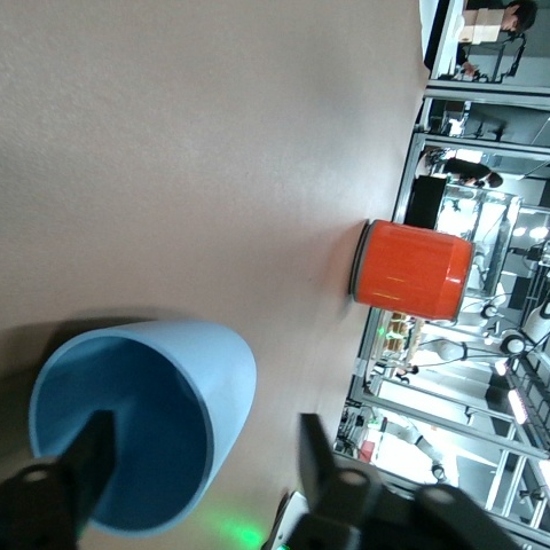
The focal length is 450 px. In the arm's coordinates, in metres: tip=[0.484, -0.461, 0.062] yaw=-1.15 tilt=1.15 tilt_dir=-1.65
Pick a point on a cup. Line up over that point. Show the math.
Cup: at (197, 378)
Spot straight below the gripper: (207, 447)
Gap right in the image ≈ 0.005 m, after correcting for the viewing angle (in raw pixels, the point is left of the landing spot)
Gap up in the image ≈ 0.028 m
Image right, in the arm's axes = (cos(yaw), sin(yaw)) = (cos(-1.15), sin(-1.15)) = (0.408, -0.913)
Image up, in the arm's axes = (-sin(yaw), cos(yaw)) = (0.913, 0.408)
Move = gap right · image right + gap up · image up = 0.005 · (0.408, -0.913) + 0.028 · (0.913, 0.408) = (0.028, 0.007) m
Target = tip + move = (0.484, -0.461) + (0.028, 0.007) = (0.512, -0.454) m
Length of the move = √(0.028² + 0.007²) = 0.029 m
Lined up already (within 0.02 m)? 0.029 ≥ 0.02, so no
